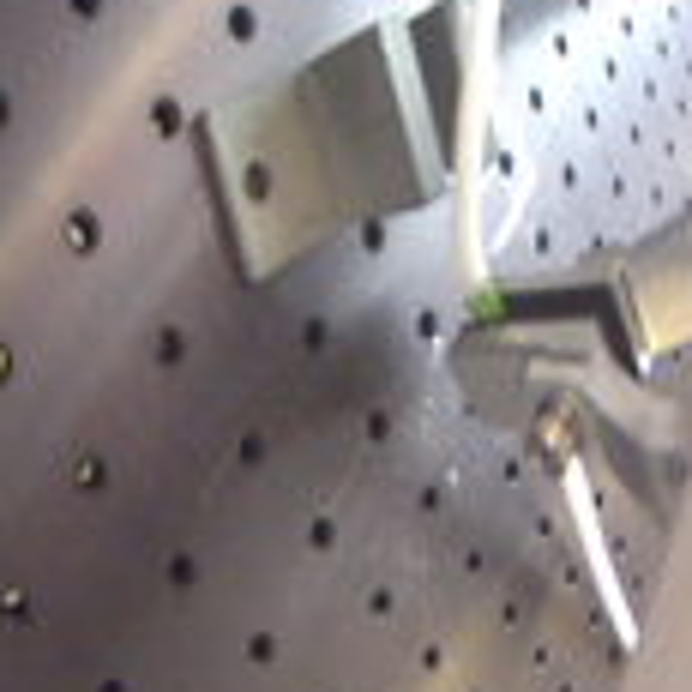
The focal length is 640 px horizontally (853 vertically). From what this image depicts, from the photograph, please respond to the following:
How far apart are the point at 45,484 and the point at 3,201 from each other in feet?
0.129

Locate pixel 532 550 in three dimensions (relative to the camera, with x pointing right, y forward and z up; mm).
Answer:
(59, 192, -49)

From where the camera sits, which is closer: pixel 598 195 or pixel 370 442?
pixel 370 442

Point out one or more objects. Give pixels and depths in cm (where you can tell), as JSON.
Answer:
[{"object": "thin white cable", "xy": [472, 141]}, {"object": "grey bent-metal fixture", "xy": [327, 147], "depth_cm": 13.7}]

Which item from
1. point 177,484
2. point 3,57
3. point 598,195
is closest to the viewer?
point 3,57

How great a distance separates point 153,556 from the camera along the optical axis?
11.9 cm

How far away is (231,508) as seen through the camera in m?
0.130

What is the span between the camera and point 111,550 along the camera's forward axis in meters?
0.114

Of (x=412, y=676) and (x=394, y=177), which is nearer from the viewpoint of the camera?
(x=394, y=177)

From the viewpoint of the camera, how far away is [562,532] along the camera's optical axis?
20.2 cm

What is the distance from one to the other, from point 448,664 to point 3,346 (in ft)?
0.434

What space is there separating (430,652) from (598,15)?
0.588 ft

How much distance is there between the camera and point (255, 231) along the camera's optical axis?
0.417 feet

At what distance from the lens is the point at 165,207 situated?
0.119 m

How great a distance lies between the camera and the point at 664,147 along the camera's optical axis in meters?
0.247

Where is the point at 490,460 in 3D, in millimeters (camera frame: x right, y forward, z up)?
(41, 178, -25)

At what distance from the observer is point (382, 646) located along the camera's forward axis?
6.11 inches

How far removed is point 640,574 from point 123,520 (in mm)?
215
